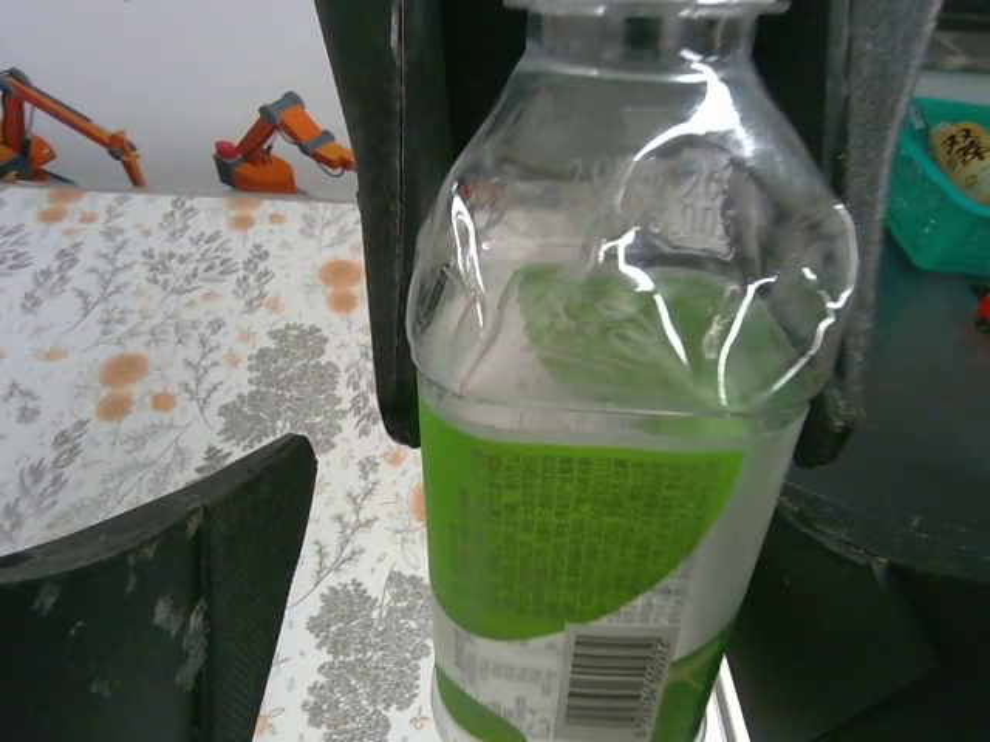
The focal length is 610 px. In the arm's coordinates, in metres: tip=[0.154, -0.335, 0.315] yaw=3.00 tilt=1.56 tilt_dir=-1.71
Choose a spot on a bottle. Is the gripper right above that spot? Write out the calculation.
Bottle: at (619, 308)
Spot straight below the gripper: (494, 448)
Error right in the picture ≈ 0.010 m
Error up in the picture ≈ -0.030 m (measured in the arm's xy plane; from this camera angle, the point appears above the landing spot)
Picture right, in the arm's axes = (cos(yaw), sin(yaw)) = (cos(3.00), sin(3.00)) = (-0.990, 0.141)
Picture up, in the arm's axes = (-sin(yaw), cos(yaw)) = (-0.141, -0.990)
Move = error right × picture right + error up × picture up = 0.010 × (-0.990, 0.141) + (-0.030) × (-0.141, -0.990) = (-0.006, 0.031) m
Goal = tip + move = (0.154, -0.335) + (-0.006, 0.031) = (0.148, -0.304) m
Distance to move = √((-0.006)² + 0.031²) = 0.032 m
Lined up (within 0.02 m)? 0.032 ≥ 0.02, so no
